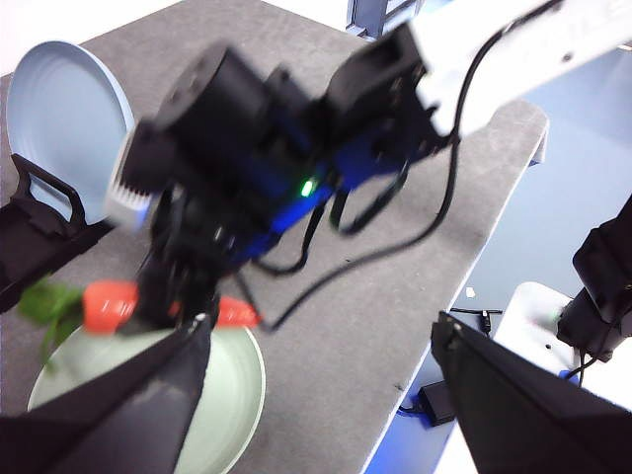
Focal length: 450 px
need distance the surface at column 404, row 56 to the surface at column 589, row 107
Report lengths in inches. 93.7 in
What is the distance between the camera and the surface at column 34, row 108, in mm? 516 mm
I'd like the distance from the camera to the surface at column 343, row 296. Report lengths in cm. 51.0 cm
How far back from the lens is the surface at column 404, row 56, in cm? 24.0 cm
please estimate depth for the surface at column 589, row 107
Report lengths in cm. 219.3 cm
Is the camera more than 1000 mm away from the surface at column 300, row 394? no
